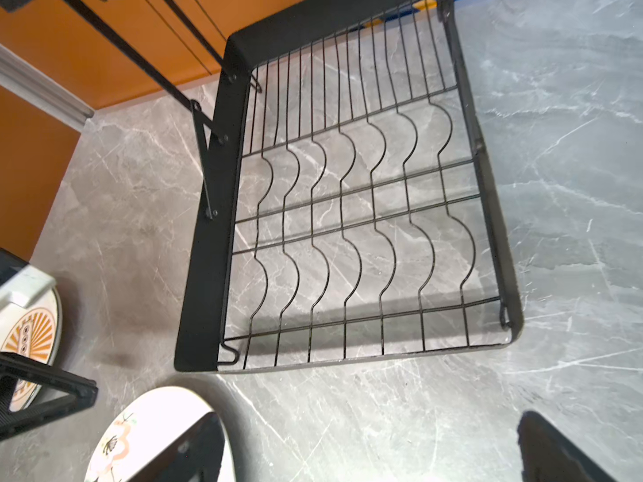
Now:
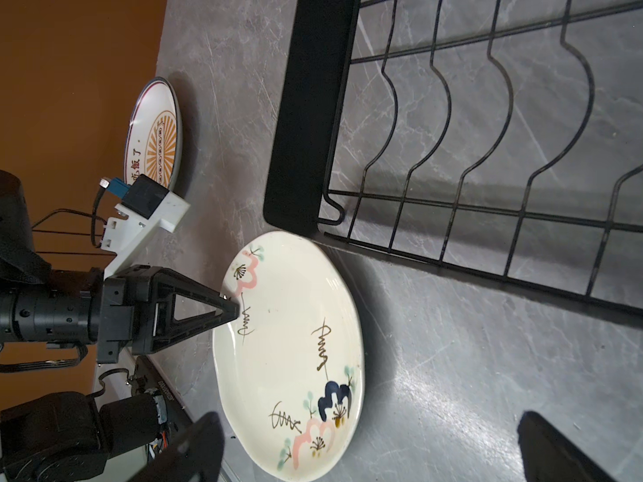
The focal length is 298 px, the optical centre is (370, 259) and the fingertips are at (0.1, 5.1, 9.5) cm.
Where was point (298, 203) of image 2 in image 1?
[201, 354]
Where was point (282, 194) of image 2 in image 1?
[188, 350]
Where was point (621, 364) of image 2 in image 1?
[416, 390]
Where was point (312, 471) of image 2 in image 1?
out of view
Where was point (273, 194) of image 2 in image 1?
[181, 350]
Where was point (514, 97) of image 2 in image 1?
[330, 262]
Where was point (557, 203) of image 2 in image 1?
[365, 311]
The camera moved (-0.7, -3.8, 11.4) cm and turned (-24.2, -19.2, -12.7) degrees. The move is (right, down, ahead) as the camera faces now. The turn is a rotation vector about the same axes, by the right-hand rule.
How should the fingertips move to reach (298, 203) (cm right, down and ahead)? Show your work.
In image 1: (201, 354)
Lens distortion: small
With the camera's turn undone = (201, 354) rotated by (24.2, 19.2, 12.7) degrees = (317, 198)
Parallax in x = 317 - 298 = 19 px
Pixels from centre = 317 - 370 = -53 px
Depth = (focal length * move right - pixels from centre * move ahead) / parallax = (298 * (-0.7) - (-53) * 11.4) / 19 = (-208.6 - (-604.2)) / 19 = 395.6 / 19 = 20.8 cm
Right of the camera ≈ -5.0 cm
Down from the camera ≈ -3.6 cm
From the fingertips = (right, down, depth) - fingertips = (-5.0, -3.6, 20.8) - (0.1, 5.1, 9.5) = (-5.1, -8.7, 11.3) cm
Between the fingers? no
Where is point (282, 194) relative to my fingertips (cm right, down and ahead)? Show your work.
In image 1: (188, 350)
Lens distortion: small
With the camera's turn undone = (188, 350) rotated by (24.2, 19.2, 12.7) degrees = (307, 192)
Parallax in x = 307 - 282 = 25 px
Pixels from centre = 307 - 370 = -63 px
Depth = (focal length * move right - pixels from centre * move ahead) / parallax = (298 * (-0.7) - (-63) * 11.4) / 25 = (-208.6 - (-718.2)) / 25 = 509.6 / 25 = 20.4 cm
Right of the camera ≈ -6.0 cm
Down from the camera ≈ -4.1 cm
From the fingertips = (right, down, depth) - fingertips = (-6.0, -4.1, 20.4) - (0.1, 5.1, 9.5) = (-6.1, -9.2, 10.9) cm
Between the fingers? no
